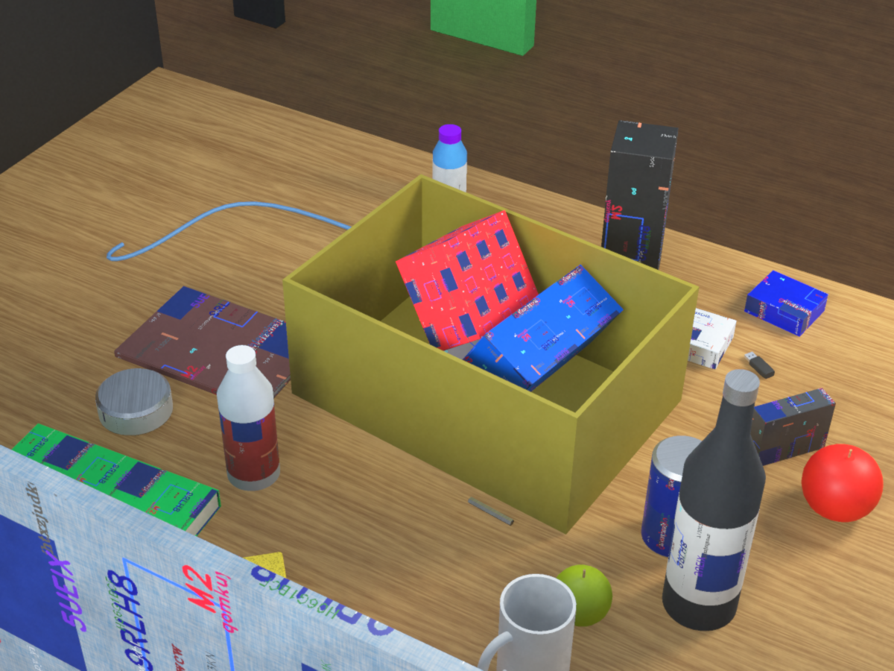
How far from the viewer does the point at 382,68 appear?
3.940 m

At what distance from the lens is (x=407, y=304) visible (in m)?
1.788

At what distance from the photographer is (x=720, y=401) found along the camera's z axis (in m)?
1.659

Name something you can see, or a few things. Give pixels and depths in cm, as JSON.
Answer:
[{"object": "box", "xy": [468, 281], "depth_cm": 151.0}]

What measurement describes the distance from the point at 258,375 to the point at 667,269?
25.06 inches

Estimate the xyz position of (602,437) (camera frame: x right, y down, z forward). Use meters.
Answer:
(0.163, 0.107, 1.472)

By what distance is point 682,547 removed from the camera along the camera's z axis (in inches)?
52.97

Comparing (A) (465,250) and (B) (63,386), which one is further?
(B) (63,386)

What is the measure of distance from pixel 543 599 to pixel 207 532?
38.1 centimetres

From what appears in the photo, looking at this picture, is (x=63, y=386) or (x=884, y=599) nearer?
(x=884, y=599)

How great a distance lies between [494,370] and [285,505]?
0.271 metres

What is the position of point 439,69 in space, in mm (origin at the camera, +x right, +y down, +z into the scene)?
(-22, -745, 3940)

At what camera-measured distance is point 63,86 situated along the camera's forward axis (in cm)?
206.8

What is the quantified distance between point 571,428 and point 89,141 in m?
1.017

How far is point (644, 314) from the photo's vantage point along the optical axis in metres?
1.613

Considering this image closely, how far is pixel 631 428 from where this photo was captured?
1.542 meters

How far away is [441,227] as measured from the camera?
1736mm

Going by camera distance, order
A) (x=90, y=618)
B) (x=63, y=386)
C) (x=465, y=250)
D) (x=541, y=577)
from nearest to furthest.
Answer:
(x=90, y=618), (x=541, y=577), (x=465, y=250), (x=63, y=386)
